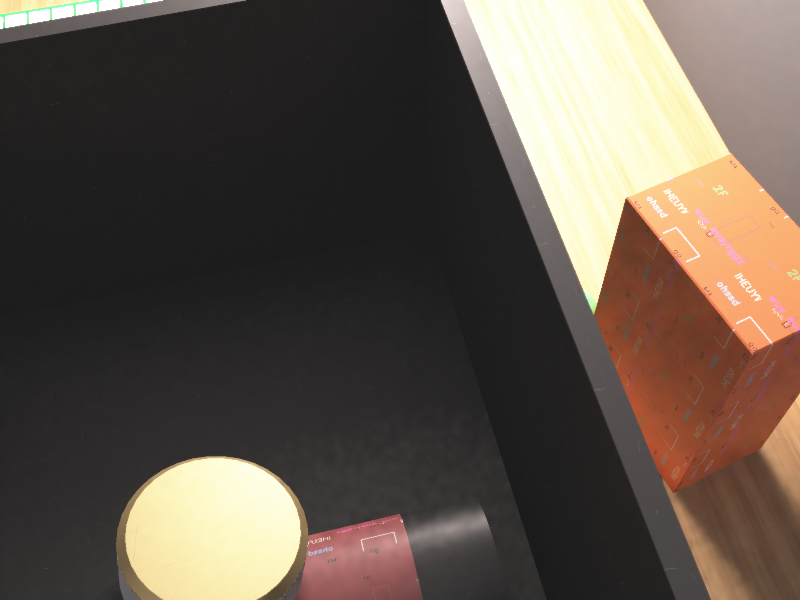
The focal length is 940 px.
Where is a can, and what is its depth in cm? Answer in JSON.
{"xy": [212, 534], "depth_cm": 42.1}
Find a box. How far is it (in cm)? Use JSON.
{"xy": [704, 317], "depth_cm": 43.8}
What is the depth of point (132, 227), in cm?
58.2
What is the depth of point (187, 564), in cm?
40.9
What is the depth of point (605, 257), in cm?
64.3
